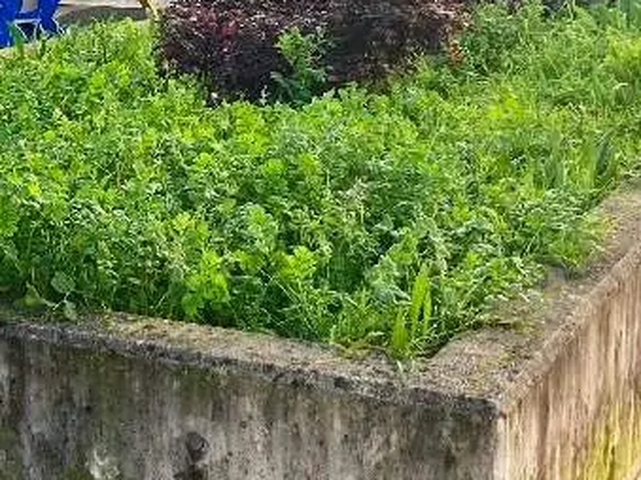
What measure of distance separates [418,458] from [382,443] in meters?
0.09

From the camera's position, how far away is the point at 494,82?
6922mm

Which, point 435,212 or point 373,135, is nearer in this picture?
point 435,212

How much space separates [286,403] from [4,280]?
92 cm

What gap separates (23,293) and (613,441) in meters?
1.69

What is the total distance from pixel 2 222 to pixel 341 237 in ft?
3.08

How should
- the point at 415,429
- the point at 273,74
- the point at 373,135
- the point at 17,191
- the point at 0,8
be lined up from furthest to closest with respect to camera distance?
1. the point at 0,8
2. the point at 273,74
3. the point at 373,135
4. the point at 17,191
5. the point at 415,429

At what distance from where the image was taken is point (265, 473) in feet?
11.6

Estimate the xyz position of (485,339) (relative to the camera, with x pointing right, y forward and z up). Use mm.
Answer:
(389, 3748, -237)

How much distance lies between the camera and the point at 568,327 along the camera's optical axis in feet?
12.6

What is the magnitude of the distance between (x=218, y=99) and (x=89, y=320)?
329 cm

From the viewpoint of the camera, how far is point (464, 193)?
4622 mm

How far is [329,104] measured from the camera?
19.6 feet

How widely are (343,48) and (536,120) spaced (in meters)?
1.63

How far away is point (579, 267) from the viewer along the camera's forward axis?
4.27 m

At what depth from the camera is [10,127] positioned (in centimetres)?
576

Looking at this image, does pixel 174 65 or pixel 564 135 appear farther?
pixel 174 65

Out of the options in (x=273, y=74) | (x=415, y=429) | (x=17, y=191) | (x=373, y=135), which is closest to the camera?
(x=415, y=429)

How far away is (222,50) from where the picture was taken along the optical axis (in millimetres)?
7083

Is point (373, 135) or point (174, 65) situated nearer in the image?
point (373, 135)

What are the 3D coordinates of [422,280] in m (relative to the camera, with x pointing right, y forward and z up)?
(0.24, 3.76, -0.10)

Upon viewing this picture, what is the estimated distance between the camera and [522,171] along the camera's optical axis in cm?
515

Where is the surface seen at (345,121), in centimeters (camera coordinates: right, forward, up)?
(9, 566, 44)
